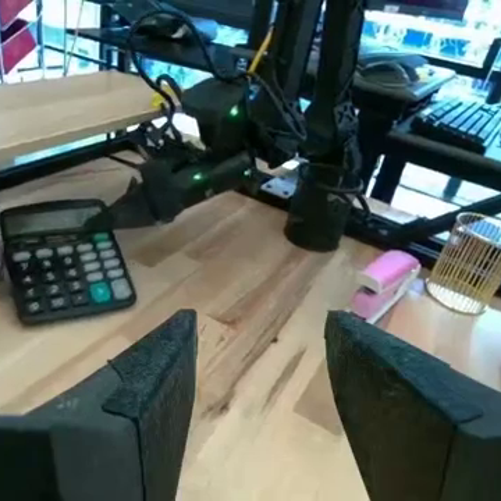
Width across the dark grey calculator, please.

~12.0 centimetres

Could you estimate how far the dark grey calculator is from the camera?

~48.4 centimetres

